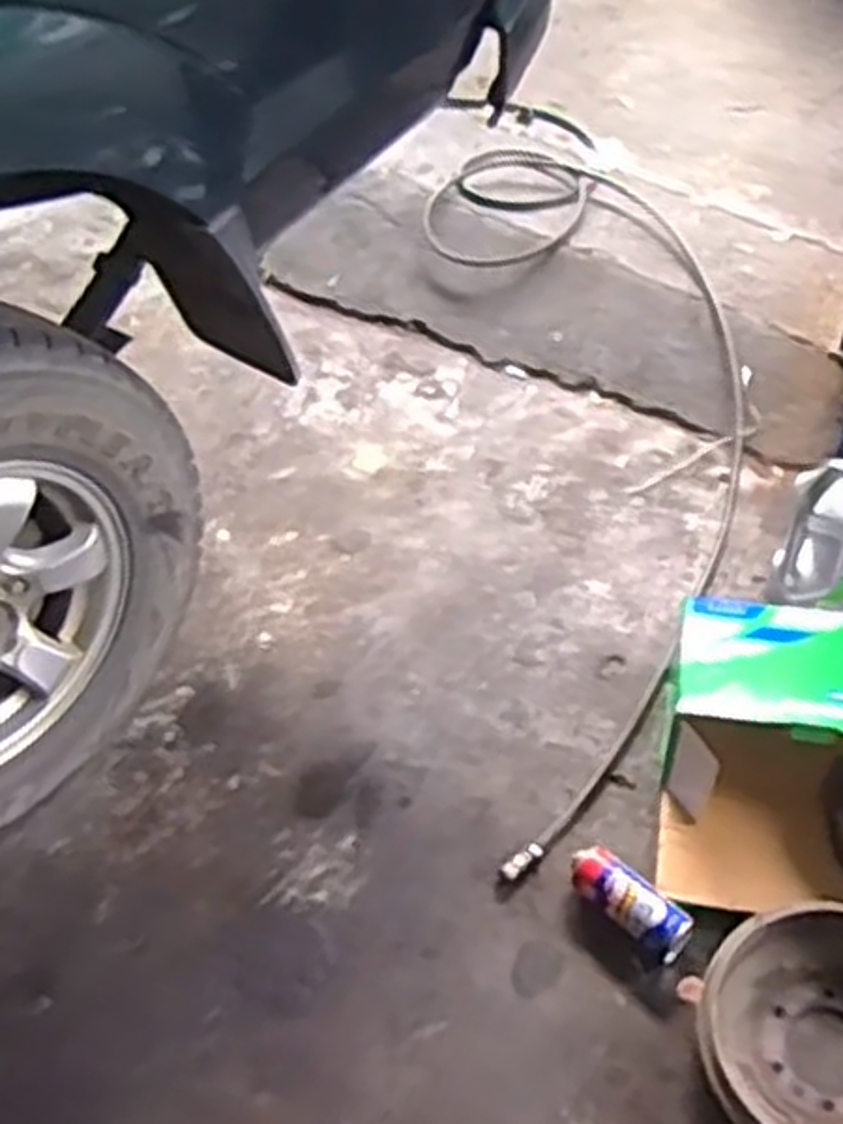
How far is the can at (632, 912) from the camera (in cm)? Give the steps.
Opposite edges: (576, 851), (683, 951)
Real size ≈ 19.4 cm
Size in the image = √((683 − 576)² + (951 − 851)²) = 146 px
Focal length ≈ 1270 px
Distance from the camera = focal length × real size ÷ size in the image = 1270 × 19.4 ÷ 146 = 168.8 cm
